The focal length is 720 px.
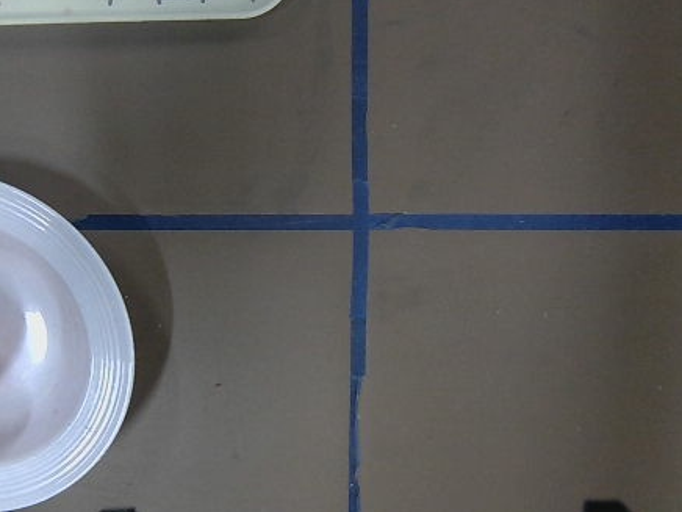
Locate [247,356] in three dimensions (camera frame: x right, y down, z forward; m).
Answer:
(-0.061, 0.066, 0.474)

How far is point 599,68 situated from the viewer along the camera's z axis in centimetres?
43.6

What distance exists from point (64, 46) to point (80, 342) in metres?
0.18

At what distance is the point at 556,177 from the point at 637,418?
170 millimetres

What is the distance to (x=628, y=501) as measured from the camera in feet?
1.62

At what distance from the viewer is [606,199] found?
0.45 m

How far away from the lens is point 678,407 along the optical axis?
480 mm

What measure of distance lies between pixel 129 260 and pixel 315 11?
194mm

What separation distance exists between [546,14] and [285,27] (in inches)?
6.06

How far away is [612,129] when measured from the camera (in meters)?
0.44

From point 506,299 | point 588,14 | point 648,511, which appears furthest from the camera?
point 648,511

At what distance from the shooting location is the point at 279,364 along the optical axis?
1.559 feet

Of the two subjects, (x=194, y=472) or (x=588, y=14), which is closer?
(x=588, y=14)

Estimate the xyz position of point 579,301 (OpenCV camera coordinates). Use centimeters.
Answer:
(15.1, 2.9, 46.6)

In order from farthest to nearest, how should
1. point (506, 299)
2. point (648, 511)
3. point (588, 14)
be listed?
1. point (648, 511)
2. point (506, 299)
3. point (588, 14)

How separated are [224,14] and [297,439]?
27.6 centimetres

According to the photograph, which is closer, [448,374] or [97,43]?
[97,43]

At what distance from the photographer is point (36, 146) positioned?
0.45 metres

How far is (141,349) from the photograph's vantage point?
47.5 cm

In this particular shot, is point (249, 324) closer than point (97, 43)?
No

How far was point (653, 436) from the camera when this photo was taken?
0.48m

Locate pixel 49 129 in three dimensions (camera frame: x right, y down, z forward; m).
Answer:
(-0.182, -0.079, 0.444)

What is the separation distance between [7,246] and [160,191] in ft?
0.33
